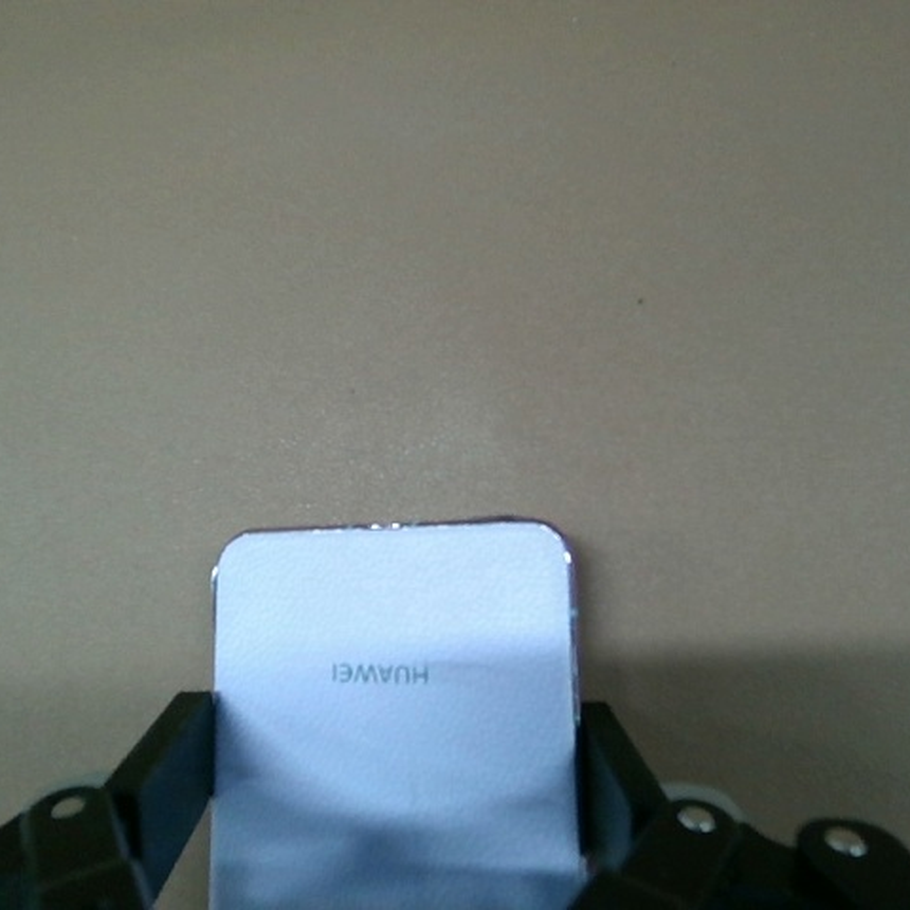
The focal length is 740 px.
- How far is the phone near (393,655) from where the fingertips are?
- about 3.1 cm
